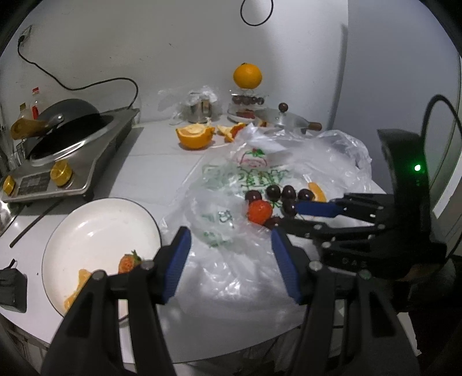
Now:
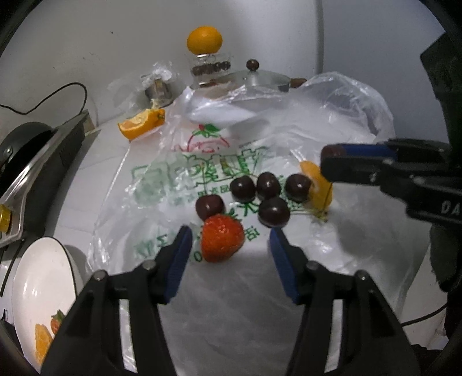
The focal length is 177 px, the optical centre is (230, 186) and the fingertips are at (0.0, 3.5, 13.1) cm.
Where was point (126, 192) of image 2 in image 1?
[199, 179]
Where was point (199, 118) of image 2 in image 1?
[255, 144]
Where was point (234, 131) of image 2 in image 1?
[270, 156]
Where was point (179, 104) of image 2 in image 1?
[244, 132]
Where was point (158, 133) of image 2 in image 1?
[227, 147]
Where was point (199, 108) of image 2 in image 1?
[256, 138]
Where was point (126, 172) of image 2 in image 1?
[199, 167]
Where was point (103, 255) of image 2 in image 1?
[182, 217]
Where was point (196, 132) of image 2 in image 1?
[248, 152]
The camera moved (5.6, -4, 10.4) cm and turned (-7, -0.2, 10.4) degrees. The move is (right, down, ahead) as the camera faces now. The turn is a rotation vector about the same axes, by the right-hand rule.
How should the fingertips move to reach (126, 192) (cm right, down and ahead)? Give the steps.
In image 1: (199, 179)
Lens distortion: too large to triangulate
Depth ≈ 16.1 cm
Right of the camera ≈ -10.7 cm
Down from the camera ≈ 0.6 cm
Offset = (right, down, depth) - fingertips = (-10.7, 0.6, 16.1) - (0.0, 3.5, 13.1) = (-10.7, -2.9, 3.0) cm
Between the fingers? no
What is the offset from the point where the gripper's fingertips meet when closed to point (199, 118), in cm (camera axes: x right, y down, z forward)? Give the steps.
In image 1: (255, 144)
Lens distortion: small
Corrected for the turn = (255, 144) rotated by (7, 0.2, -10.4) degrees = (246, 116)
Disparity in x = 246 - 199 = 47 px
Pixels from centre = 246 - 230 = 16 px
Depth = (focal length × move right - pixels from centre × move ahead) / disparity = (177 × 5.6 - 16 × 10.4) / 47 = (991.2 - 166.4) / 47 = 824.8 / 47 = 17.5 cm
Right of the camera ≈ -3.2 cm
Down from the camera ≈ -7.2 cm
Offset = (right, down, depth) - fingertips = (-3.2, -7.2, 17.5) - (0.0, 3.5, 13.1) = (-3.2, -10.7, 4.4) cm
Between the fingers? no
